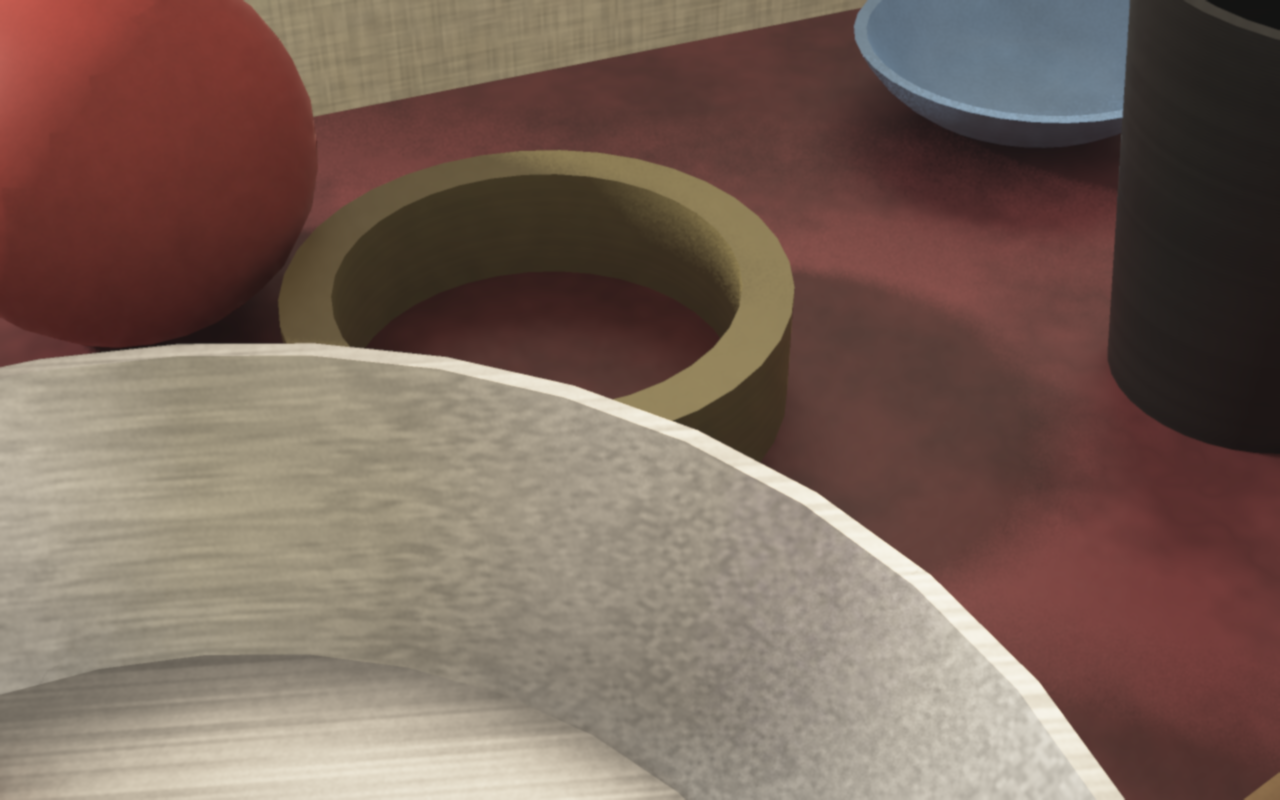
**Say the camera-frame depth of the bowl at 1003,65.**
0.408 metres

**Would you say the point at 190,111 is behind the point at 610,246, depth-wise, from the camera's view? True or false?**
false

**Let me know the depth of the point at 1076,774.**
0.185 metres

